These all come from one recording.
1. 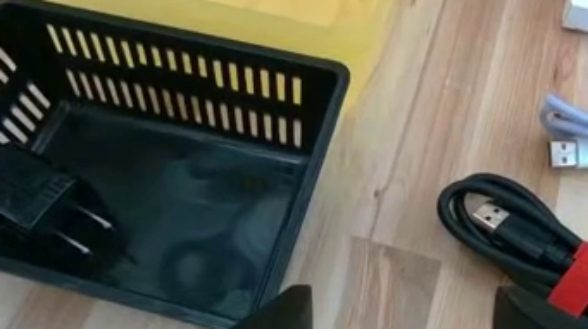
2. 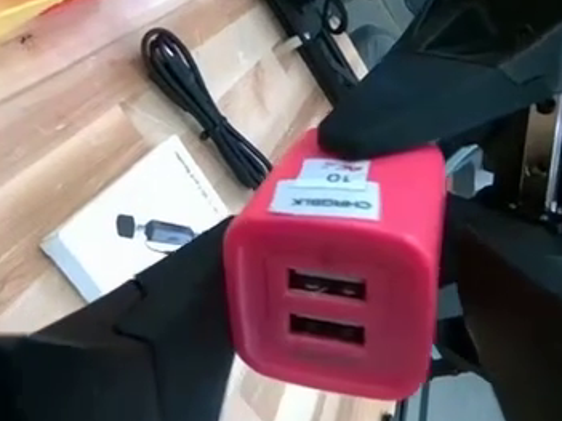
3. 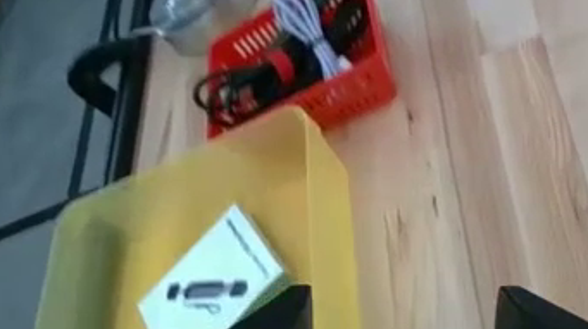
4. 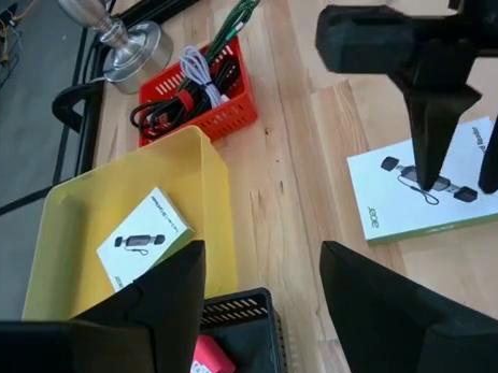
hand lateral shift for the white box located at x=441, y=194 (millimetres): right by 155
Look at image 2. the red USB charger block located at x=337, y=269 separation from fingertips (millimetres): 33
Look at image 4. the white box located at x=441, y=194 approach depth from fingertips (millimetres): 164
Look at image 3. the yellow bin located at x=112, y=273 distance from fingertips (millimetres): 446
